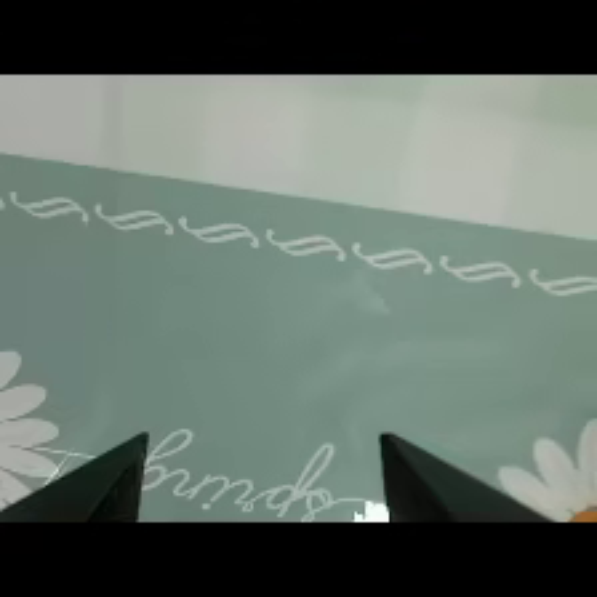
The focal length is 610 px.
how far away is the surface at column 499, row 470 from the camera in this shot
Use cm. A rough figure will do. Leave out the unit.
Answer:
28
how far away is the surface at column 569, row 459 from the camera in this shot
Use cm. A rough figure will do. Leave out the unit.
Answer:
28
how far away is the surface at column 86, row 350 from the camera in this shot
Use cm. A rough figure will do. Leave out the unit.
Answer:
28
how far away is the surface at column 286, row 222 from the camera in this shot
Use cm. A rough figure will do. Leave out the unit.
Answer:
25
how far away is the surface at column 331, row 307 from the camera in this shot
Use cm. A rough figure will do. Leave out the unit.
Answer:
26
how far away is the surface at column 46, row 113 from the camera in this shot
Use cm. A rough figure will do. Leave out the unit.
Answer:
25
